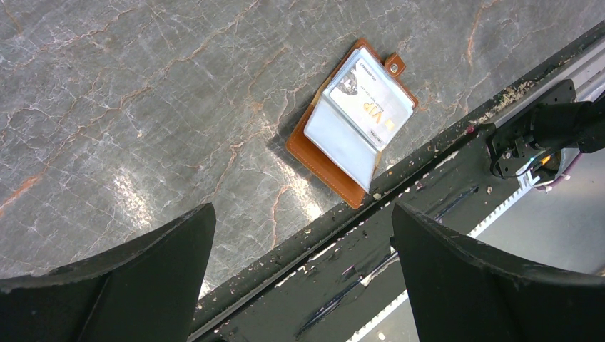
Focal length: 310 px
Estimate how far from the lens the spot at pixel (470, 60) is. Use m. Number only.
0.403
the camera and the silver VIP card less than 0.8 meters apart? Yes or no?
yes
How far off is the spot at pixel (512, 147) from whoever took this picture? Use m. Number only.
0.427
